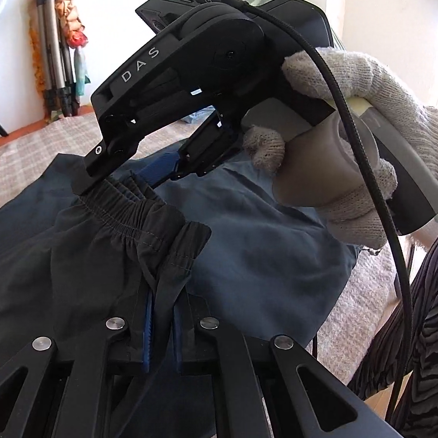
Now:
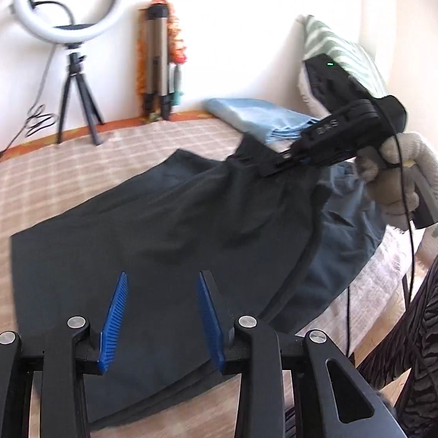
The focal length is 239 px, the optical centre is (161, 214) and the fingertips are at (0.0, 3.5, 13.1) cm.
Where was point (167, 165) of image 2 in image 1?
[45, 179]
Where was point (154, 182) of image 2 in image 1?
[26, 207]
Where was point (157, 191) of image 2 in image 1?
[24, 221]
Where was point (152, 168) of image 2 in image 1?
[27, 187]
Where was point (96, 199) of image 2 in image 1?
out of view
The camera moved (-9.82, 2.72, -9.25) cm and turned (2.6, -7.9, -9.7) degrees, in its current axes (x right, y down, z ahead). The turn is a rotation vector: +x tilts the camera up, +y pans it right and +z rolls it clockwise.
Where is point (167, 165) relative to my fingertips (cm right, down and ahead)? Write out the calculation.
Same point in image 1: (45, 179)
Lens distortion: too large to triangulate
Estimated depth ≈ 36.2 cm
Right of the camera ≈ 0.9 cm
Down from the camera ≈ -7.7 cm
Offset = (right, down, depth) − fingertips = (0.9, -7.7, 36.2) − (0.0, 3.5, 13.1) = (0.9, -11.2, 23.1) cm
Is that point where the fingertips would close? no
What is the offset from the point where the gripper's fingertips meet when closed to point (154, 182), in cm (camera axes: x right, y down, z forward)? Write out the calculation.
Same point in image 1: (26, 207)
Lens distortion: too large to triangulate
Estimated depth ≈ 33.6 cm
Right of the camera ≈ -1.1 cm
Down from the camera ≈ -4.6 cm
Offset = (right, down, depth) − fingertips = (-1.1, -4.6, 33.6) − (0.0, 3.5, 13.1) = (-1.1, -8.1, 20.5) cm
Is that point where the fingertips would close? no
